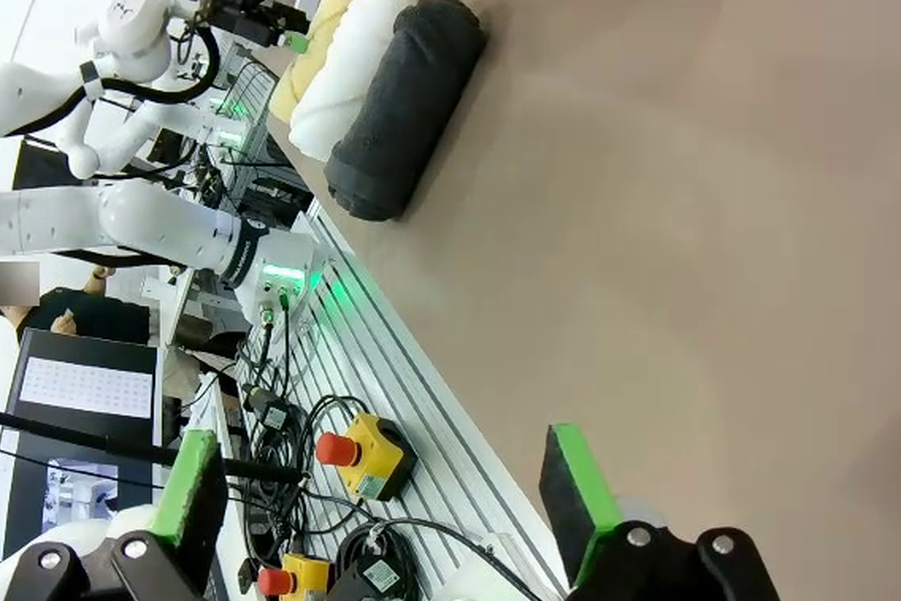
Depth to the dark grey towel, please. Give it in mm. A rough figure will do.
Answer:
483 millimetres.
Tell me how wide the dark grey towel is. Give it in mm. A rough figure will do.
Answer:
74 millimetres.
